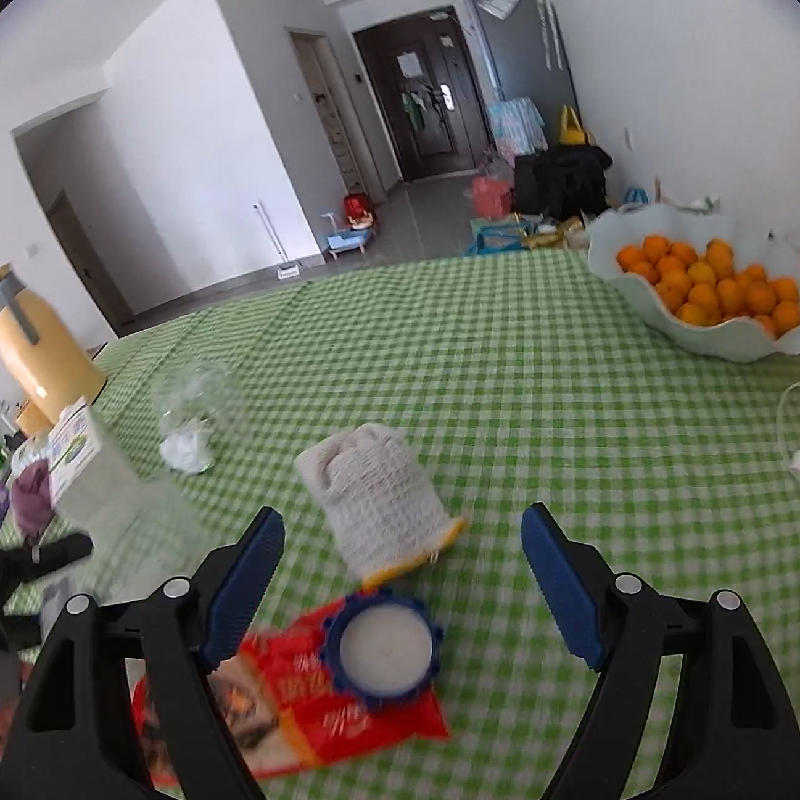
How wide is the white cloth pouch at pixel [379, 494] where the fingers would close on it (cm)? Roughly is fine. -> ~5 centimetres
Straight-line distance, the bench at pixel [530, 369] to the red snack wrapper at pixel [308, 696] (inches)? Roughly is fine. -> ~10 inches
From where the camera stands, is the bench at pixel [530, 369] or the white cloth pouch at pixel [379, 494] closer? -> the white cloth pouch
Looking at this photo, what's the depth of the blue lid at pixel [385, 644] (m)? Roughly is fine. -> ~0.14 metres
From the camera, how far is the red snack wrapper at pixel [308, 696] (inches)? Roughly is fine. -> ~5 inches
